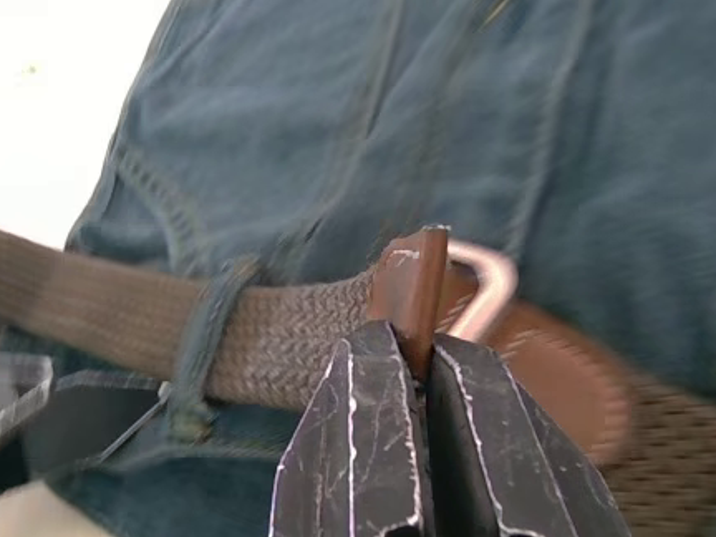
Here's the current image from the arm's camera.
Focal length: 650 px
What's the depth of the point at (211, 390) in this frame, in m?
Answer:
Estimated at 0.170 m.
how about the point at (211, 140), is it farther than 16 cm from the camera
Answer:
Yes.
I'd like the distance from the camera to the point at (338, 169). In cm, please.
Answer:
Maybe 21.5 cm.
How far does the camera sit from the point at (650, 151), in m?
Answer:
Looks like 0.157 m.
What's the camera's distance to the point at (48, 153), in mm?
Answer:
Looks like 352 mm.
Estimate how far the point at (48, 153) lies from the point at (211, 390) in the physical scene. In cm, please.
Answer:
Approximately 24.1 cm.
